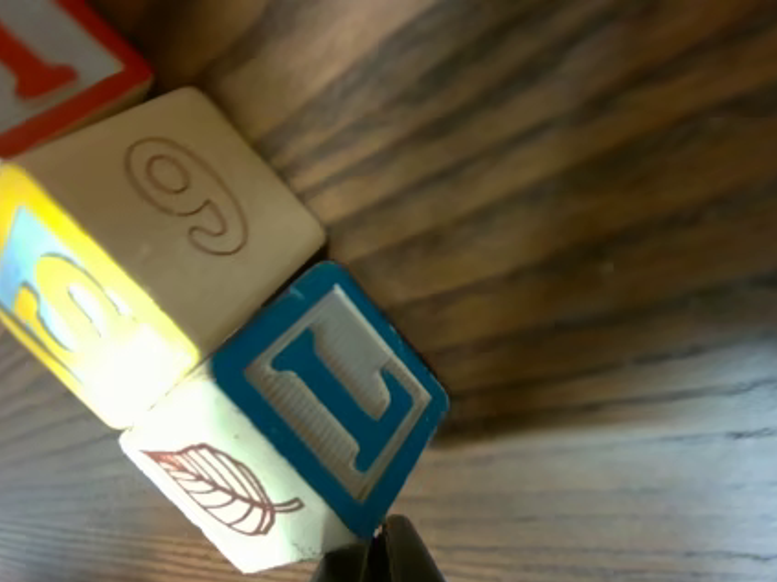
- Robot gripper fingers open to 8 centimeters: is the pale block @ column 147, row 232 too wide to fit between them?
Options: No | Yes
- No
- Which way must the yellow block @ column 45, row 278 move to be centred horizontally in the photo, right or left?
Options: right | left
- right
